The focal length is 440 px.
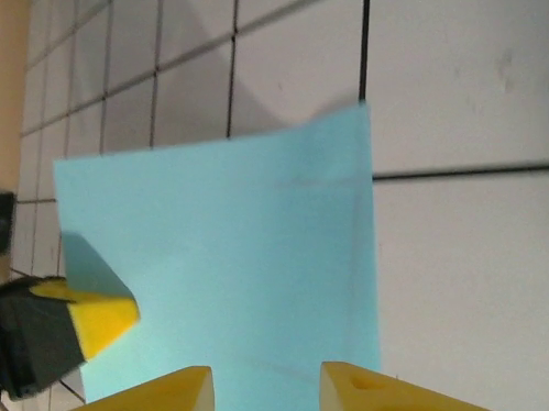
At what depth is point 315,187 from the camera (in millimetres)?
225

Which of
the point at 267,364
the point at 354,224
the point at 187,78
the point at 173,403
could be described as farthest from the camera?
the point at 187,78

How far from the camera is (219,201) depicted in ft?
0.87

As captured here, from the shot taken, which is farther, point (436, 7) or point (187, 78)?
point (187, 78)

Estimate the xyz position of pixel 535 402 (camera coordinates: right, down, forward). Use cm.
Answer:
(8.9, 6.7, 14.7)

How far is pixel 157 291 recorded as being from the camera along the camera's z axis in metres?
0.26

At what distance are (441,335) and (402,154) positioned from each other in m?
0.08

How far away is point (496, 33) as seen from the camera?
0.17 metres

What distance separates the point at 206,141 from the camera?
0.30 meters

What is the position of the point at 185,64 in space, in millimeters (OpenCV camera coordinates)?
(-66, -104, 323)

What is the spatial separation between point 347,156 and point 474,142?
0.194 feet

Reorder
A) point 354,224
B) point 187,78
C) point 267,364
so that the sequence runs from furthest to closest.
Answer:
point 187,78 → point 267,364 → point 354,224

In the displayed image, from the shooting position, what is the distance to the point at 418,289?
0.593ft

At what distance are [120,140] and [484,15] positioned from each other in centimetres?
31.0

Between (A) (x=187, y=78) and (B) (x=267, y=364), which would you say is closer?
(B) (x=267, y=364)

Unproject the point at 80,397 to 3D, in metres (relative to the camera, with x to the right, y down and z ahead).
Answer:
(-0.194, 0.192, 0.415)

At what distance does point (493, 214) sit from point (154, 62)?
0.957 ft

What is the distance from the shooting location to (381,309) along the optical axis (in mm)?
192

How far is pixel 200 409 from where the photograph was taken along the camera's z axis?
0.08 m

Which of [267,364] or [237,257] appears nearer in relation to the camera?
[267,364]

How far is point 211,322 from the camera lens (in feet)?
0.86

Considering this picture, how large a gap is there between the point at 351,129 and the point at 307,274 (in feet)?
0.25

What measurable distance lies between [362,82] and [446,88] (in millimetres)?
42
